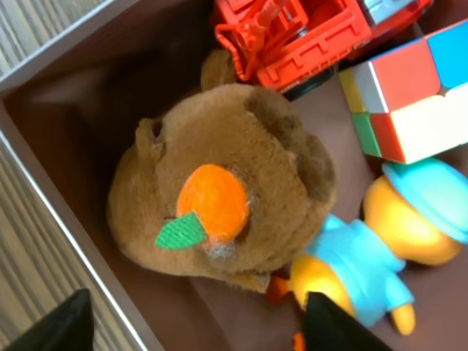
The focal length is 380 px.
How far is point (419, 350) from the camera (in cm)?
16.1
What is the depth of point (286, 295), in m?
0.231
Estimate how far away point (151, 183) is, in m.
0.146
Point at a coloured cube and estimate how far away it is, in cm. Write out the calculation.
Position in the image: (426, 93)
Endpoints: (409, 44), (447, 149)
Size in pixels = √((447 − 409)² + (149 − 44)²) = 112 px
Actual size ≈ 4.9 cm
Depth = focal length × actual size ÷ size in pixels = 380 × 4.9 ÷ 112 = 16.6 cm
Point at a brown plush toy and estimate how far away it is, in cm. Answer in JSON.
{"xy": [256, 210], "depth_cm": 12.0}
